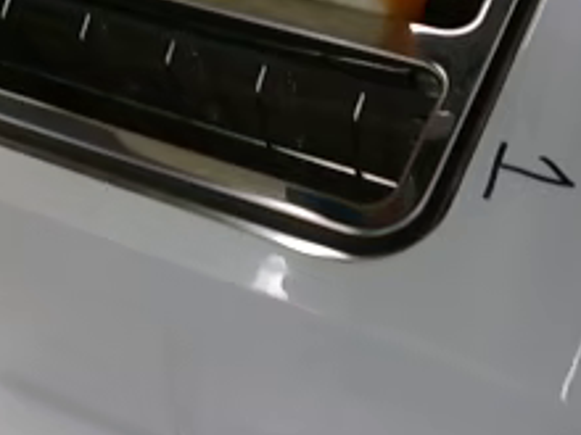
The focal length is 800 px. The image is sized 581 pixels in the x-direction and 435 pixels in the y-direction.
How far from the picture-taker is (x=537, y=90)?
162 millimetres

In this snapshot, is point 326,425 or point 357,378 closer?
point 357,378

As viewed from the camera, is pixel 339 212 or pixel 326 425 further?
pixel 326 425

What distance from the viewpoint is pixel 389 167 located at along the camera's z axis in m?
0.197

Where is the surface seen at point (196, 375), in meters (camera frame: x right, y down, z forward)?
(-0.024, 0.040, 0.203)

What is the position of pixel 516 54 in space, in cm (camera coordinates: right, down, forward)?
(4.7, -3.4, 16.7)

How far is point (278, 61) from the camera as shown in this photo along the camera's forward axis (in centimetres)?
18.9

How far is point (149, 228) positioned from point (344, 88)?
5.9 cm

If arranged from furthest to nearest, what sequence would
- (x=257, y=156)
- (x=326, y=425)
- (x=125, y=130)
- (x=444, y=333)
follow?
(x=257, y=156)
(x=326, y=425)
(x=125, y=130)
(x=444, y=333)

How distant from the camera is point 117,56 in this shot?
0.212 meters

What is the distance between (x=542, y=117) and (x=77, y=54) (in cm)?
12.4

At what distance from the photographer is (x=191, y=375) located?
20.6cm

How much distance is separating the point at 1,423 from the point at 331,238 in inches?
9.54

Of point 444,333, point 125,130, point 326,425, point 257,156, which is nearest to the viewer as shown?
point 444,333

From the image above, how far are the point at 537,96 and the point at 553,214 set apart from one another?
0.027 metres

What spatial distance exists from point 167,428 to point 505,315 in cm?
17.1

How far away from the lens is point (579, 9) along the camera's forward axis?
6.72 inches

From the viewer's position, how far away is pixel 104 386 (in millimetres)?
264

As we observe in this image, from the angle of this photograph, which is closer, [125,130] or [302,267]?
[302,267]

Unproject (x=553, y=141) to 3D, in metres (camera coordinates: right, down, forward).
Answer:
(0.050, -0.015, 0.156)

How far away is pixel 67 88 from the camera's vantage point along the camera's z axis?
0.229 metres

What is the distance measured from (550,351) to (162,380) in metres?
0.121

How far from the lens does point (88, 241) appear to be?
16.0 centimetres
